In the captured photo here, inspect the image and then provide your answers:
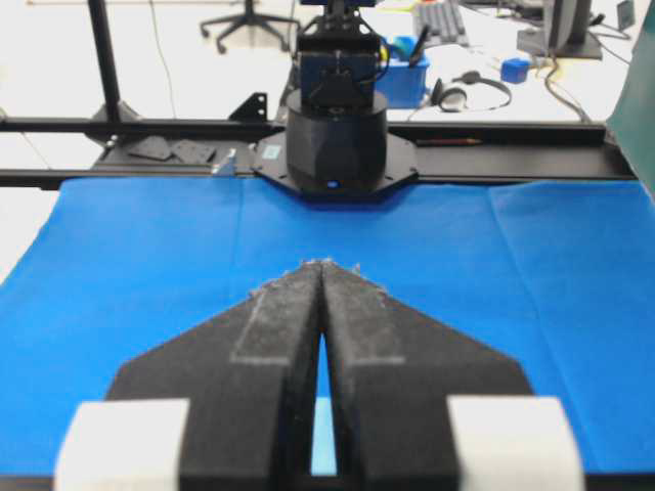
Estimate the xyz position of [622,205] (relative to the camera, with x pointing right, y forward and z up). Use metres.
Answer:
(0.352, 0.782, 0.059)

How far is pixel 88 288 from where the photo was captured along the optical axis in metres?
0.619

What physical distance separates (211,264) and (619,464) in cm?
39.7

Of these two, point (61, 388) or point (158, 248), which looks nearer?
point (61, 388)

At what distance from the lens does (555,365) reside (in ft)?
1.788

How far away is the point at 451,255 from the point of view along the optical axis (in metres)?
0.681

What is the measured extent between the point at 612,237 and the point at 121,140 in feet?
2.084

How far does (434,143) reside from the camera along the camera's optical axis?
90.7 cm

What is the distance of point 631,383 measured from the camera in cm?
53.4

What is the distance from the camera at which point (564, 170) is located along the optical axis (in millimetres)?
845

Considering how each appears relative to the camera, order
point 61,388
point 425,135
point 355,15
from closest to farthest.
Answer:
1. point 61,388
2. point 355,15
3. point 425,135

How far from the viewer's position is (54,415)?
0.483 meters

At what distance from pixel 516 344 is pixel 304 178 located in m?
0.320

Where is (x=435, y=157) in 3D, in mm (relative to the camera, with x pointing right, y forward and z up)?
(146, 869, 128)

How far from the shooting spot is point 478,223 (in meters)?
0.738

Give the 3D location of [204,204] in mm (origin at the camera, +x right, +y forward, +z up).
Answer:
(-137, 763, 59)

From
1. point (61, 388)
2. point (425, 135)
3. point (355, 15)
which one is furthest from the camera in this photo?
point (425, 135)

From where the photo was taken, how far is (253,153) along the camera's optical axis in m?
0.874

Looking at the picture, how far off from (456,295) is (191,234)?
283 mm

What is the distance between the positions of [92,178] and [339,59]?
13.66 inches

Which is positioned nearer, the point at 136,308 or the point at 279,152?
the point at 136,308

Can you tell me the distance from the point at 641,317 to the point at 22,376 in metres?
0.530

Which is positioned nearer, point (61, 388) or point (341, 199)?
point (61, 388)
